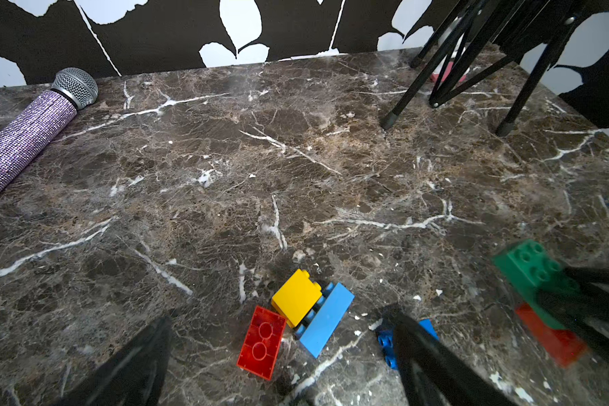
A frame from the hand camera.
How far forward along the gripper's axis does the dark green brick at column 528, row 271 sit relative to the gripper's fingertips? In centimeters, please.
9 centimeters more.
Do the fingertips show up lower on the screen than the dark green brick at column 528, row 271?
Yes.
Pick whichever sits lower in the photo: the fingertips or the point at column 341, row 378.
In the photo, the point at column 341, row 378 appears lower than the fingertips.
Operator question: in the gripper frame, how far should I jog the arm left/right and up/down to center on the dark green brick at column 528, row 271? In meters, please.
Go 0.22 meters right and 0.05 meters down.
